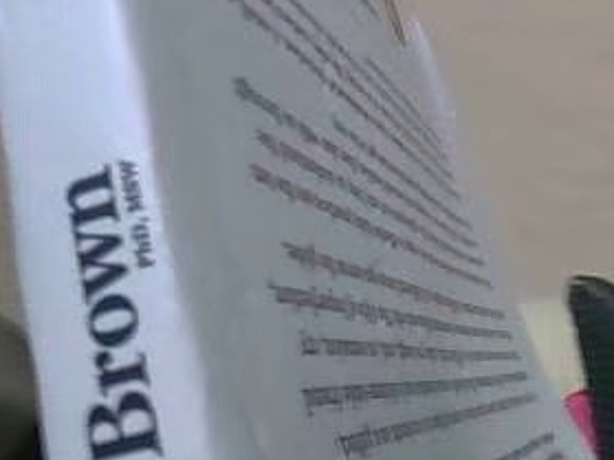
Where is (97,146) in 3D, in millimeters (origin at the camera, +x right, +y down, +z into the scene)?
(-16, -6, 67)

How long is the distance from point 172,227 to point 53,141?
0.039 ft

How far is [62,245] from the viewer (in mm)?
66

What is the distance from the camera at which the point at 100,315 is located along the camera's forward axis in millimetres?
65

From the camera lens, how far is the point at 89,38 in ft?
0.226

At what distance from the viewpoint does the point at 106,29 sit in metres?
0.069

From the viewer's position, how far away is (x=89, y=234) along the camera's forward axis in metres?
0.066

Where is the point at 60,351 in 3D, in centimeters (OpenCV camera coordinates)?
(-1.8, 0.9, 6.5)

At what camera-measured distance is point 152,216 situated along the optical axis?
6.5 cm

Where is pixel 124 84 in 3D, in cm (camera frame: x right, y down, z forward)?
(-1.4, -1.1, 6.8)

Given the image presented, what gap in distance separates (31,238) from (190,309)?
0.53 inches

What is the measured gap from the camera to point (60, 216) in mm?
67

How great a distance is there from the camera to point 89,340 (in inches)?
2.56

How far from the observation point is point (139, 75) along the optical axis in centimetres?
6.8
